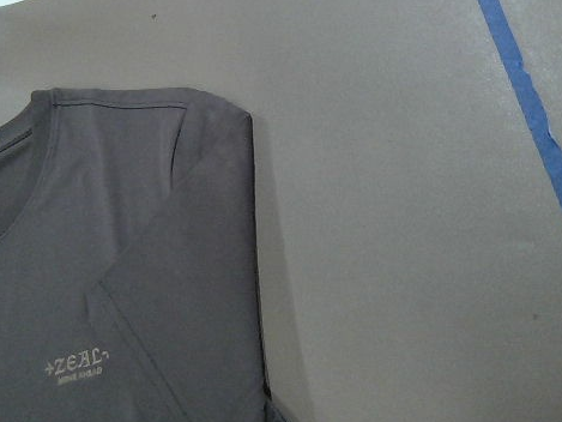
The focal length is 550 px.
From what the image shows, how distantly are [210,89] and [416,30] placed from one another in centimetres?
13.9

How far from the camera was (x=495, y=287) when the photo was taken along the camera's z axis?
269 mm

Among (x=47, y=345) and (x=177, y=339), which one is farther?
(x=47, y=345)

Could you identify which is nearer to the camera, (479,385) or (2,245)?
(479,385)

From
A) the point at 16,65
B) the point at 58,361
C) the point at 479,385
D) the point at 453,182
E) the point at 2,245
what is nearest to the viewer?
the point at 479,385

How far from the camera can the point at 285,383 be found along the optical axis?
303mm

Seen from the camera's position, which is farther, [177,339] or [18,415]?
[18,415]

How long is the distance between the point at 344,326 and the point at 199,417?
0.323 ft

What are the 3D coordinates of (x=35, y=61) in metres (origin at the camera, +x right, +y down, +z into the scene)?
(-0.197, -0.120, 0.447)

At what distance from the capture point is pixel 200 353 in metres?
0.33

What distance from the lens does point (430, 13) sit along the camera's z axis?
31.6 centimetres

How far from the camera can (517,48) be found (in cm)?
29.0

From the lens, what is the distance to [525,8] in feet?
0.96

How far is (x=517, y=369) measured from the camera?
257 millimetres

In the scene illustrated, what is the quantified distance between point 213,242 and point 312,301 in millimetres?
73

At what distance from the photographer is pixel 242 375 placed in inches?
12.30

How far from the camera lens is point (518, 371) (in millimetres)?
257

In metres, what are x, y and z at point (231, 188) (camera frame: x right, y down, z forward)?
(-0.030, -0.014, 0.341)

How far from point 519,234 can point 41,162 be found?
1.096 feet

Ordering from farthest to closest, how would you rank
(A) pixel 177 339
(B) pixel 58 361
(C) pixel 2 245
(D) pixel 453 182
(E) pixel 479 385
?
(C) pixel 2 245 > (B) pixel 58 361 > (A) pixel 177 339 > (D) pixel 453 182 > (E) pixel 479 385

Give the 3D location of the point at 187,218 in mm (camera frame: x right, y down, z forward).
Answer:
(-58, 5, 350)

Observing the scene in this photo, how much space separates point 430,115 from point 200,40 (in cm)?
17.4
